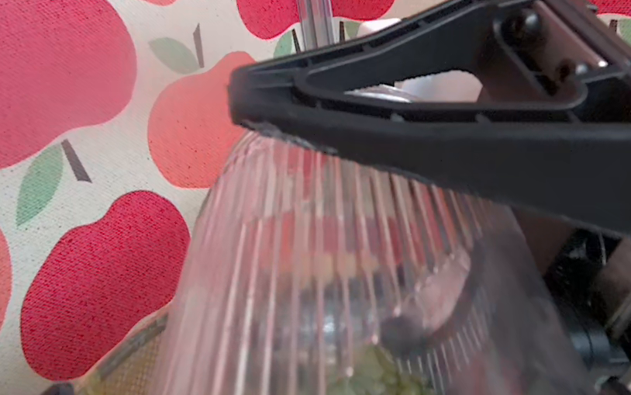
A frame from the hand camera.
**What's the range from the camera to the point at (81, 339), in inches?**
20.4 in

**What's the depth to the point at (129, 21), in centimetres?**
50.3 cm

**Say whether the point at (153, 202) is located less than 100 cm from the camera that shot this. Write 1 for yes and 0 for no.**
1

